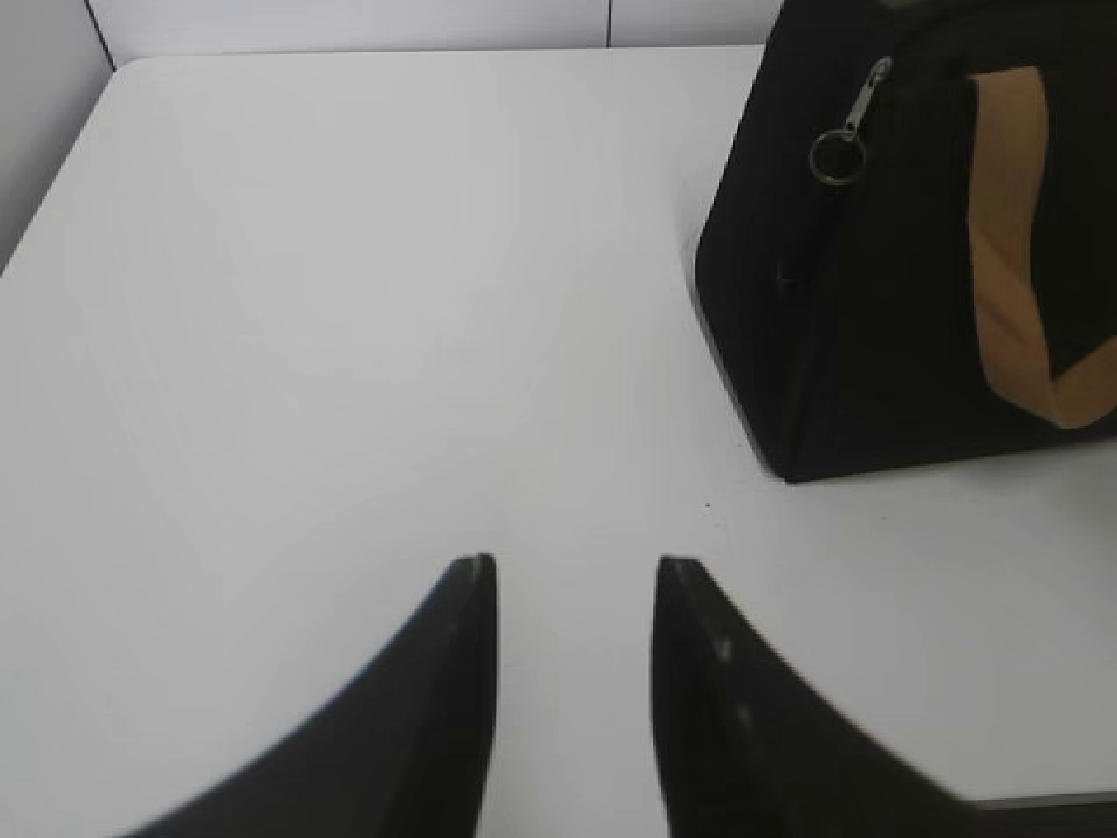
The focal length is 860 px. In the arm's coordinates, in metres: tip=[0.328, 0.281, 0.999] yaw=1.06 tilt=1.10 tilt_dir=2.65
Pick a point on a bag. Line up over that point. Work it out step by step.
Bag: pixel (871, 315)
Going straight down, the gripper lands: below the picture
Gap right in the picture ≈ 0.125 m
Gap up in the picture ≈ 0.217 m
Picture right, in the arm's axes = (cos(yaw), sin(yaw)) = (cos(1.06), sin(1.06)) = (0.489, 0.872)
Picture up, in the arm's axes = (-sin(yaw), cos(yaw)) = (-0.872, 0.489)
Move = gap right * picture right + gap up * picture up = 0.125 * (0.489, 0.872) + 0.217 * (-0.872, 0.489) = (-0.128, 0.215) m
Goal = tip + move = (0.328, 0.281) + (-0.128, 0.215) = (0.200, 0.496) m
Distance to move = sqrt((-0.128)^2 + 0.215^2) = 0.250 m
Already lined up (within 0.02 m)? 0.250 >= 0.02, so no
